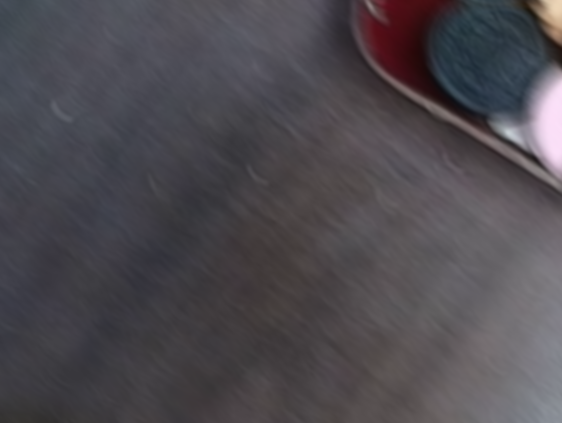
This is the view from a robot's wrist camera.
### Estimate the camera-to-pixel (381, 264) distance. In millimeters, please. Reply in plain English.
Measured from the camera, pixel (381, 264) is 247 mm away.

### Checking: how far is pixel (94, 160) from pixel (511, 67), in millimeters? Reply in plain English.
The Euclidean distance from pixel (94, 160) to pixel (511, 67) measures 166 mm.

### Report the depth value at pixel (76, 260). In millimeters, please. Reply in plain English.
The distance between the lens and pixel (76, 260) is 269 mm.

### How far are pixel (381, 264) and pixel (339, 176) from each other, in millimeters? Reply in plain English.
The distance separating pixel (381, 264) and pixel (339, 176) is roughly 37 mm.

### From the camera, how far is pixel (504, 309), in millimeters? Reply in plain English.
In camera coordinates, pixel (504, 309) has a depth of 238 mm.

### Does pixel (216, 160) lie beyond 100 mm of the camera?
yes

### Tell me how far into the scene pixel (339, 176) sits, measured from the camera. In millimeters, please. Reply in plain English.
The camera sees pixel (339, 176) at a depth of 252 mm.

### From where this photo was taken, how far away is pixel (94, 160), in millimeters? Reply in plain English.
Pixel (94, 160) appears at a camera distance of 271 mm.

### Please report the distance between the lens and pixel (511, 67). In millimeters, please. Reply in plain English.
The z-distance from the camera to pixel (511, 67) is 228 mm.

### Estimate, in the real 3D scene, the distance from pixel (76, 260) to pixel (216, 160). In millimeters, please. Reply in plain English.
distance from pixel (76, 260) to pixel (216, 160) is roughly 71 mm

